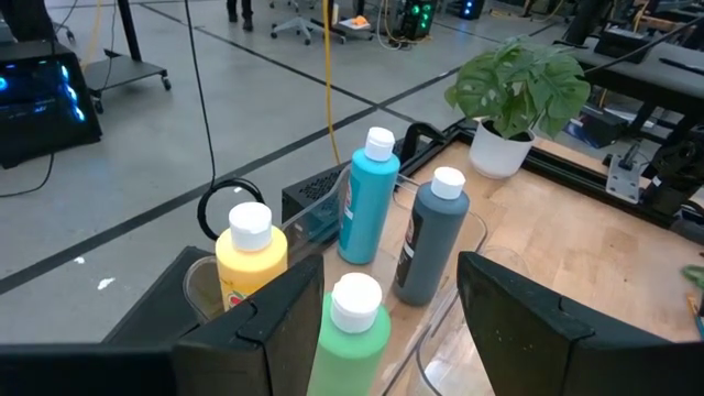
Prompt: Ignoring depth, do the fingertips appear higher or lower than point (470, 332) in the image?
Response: The fingertips are higher in the image.

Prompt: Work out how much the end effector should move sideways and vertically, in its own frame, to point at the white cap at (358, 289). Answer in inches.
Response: To center the white cap at (358, 289) on the tool axis, the gripper moves 0.3 inches to the left and 2.3 inches down.

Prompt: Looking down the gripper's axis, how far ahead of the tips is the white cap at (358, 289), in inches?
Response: 2.9 inches from the fingertips.

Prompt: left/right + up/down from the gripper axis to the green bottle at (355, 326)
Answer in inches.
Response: It's 0.4 inches to the left and 3.1 inches down.

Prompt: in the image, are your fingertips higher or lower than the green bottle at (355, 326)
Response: The fingertips are higher in the image.

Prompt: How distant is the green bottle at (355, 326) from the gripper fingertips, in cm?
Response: I'd put it at 10.4 centimeters.

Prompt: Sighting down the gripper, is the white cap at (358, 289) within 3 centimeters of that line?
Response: No.

